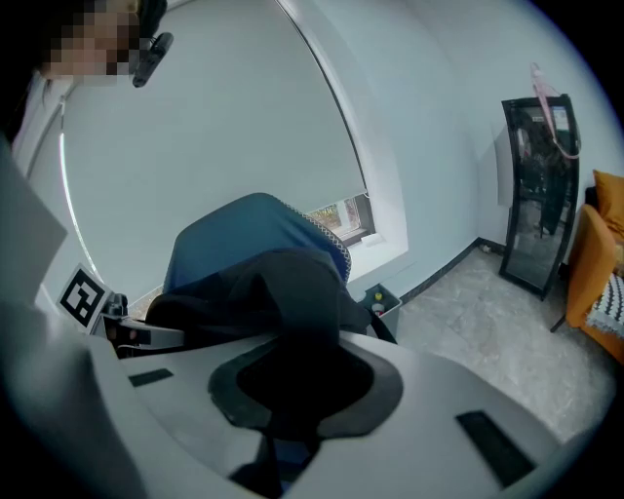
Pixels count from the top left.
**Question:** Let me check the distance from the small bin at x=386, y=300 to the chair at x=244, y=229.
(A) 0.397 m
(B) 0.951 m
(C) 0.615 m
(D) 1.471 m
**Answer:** C

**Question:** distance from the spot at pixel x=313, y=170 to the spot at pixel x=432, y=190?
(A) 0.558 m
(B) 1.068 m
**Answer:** A

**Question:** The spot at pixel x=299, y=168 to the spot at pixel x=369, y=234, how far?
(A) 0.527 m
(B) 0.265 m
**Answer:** A

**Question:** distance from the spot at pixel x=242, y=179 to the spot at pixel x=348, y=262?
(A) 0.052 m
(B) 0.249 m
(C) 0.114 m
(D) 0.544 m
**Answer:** D

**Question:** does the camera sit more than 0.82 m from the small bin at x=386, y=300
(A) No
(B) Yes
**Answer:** A

